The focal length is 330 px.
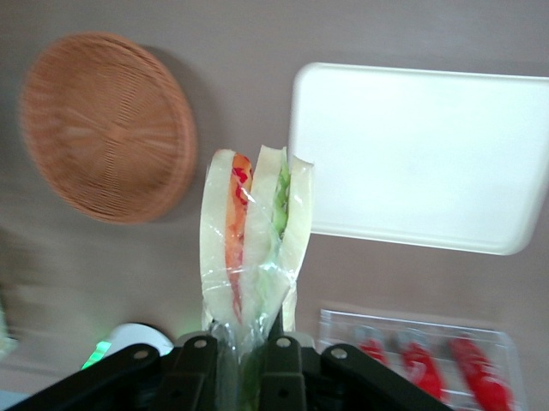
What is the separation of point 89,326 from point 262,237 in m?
0.749

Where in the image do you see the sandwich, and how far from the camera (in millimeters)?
(255, 236), 139 millimeters

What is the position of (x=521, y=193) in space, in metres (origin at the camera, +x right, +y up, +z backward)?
(0.373, 0.024, -0.503)

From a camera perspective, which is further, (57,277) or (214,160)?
(57,277)

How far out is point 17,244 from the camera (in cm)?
68.1

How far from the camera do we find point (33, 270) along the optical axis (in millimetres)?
697

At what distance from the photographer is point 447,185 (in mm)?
515

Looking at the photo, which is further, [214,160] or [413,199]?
[413,199]

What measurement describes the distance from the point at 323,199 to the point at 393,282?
193 mm

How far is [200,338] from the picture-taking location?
11.8 centimetres

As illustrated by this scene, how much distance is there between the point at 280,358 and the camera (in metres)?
0.106

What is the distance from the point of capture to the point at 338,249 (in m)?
0.578

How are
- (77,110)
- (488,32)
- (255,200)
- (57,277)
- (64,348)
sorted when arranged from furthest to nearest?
1. (64,348)
2. (57,277)
3. (77,110)
4. (488,32)
5. (255,200)

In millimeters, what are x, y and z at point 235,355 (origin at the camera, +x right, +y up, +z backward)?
(-15, -52, -118)

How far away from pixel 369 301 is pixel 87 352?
0.631m

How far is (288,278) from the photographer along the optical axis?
135 millimetres

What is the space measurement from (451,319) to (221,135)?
513 mm

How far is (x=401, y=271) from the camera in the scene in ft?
1.877
